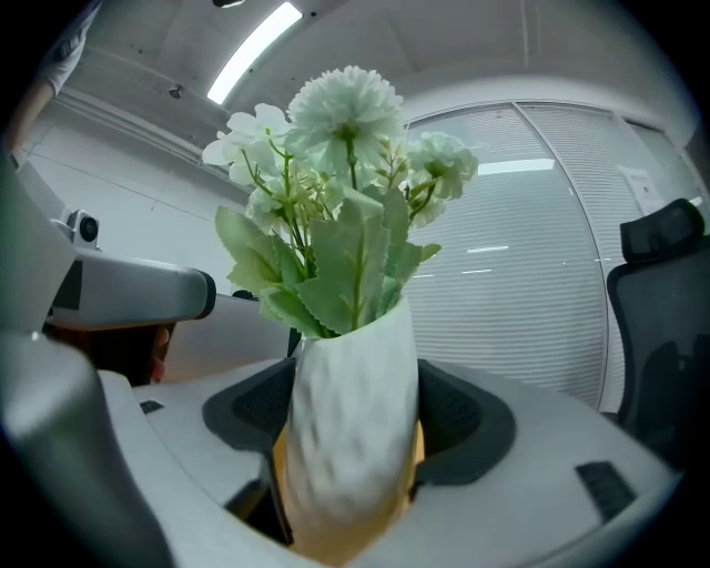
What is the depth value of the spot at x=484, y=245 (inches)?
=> 24.4 inches.
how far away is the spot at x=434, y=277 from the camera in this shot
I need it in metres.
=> 0.717 metres.
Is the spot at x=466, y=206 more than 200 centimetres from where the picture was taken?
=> No.
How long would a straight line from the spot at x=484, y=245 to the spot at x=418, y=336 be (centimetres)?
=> 49.6 centimetres.
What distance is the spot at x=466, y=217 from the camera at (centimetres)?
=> 67.8 centimetres.
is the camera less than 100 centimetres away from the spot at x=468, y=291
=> Yes.
